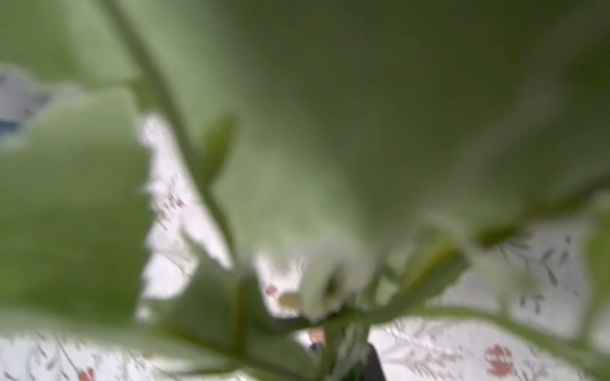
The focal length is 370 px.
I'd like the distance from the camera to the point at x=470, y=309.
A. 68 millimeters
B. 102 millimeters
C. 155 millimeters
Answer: C. 155 millimeters
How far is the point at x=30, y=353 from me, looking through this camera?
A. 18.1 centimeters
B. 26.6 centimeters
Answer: B. 26.6 centimeters
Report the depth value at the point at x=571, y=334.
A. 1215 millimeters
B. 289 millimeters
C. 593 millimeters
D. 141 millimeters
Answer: D. 141 millimeters
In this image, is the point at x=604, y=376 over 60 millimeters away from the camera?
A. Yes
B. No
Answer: A. Yes
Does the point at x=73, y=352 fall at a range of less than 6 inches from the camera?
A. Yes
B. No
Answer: B. No
